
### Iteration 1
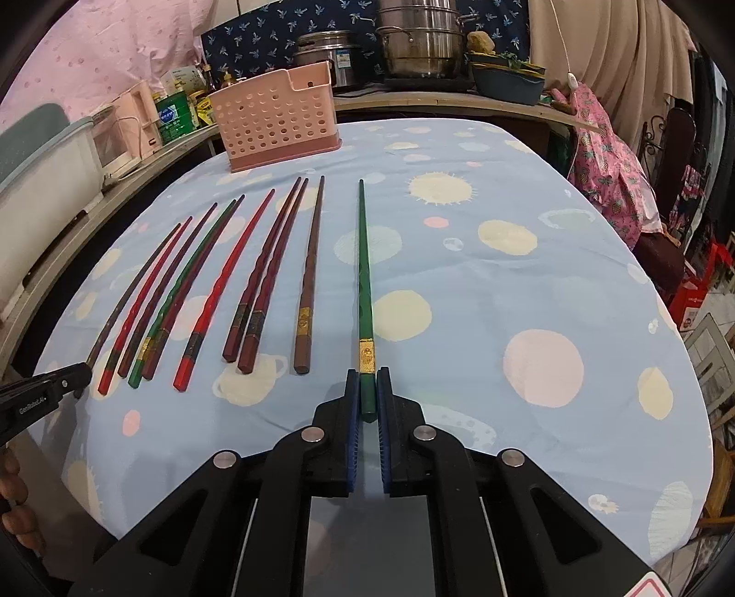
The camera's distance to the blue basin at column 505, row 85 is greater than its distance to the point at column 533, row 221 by 13 in.
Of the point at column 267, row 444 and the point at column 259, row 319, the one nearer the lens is the point at column 267, row 444.
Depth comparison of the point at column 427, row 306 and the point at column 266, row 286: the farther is the point at column 266, row 286.

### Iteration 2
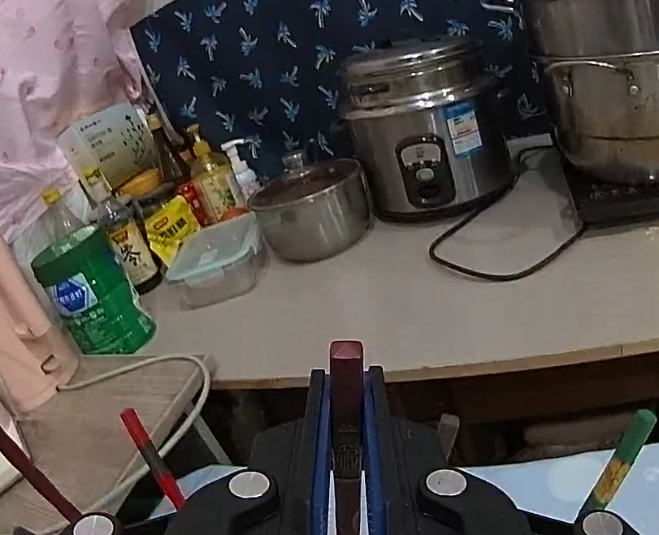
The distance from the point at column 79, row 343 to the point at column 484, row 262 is 23 in.
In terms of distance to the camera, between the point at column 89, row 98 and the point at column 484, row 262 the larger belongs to the point at column 89, row 98.
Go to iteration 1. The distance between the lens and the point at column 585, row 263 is 7 in.
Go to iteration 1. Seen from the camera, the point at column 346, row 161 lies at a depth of 13 in.
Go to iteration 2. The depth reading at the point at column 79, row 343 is 27 in.
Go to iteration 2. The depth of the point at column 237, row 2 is 37 in.
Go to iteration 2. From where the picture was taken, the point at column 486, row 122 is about 28 in away.
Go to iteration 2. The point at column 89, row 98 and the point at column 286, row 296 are 26 in apart.
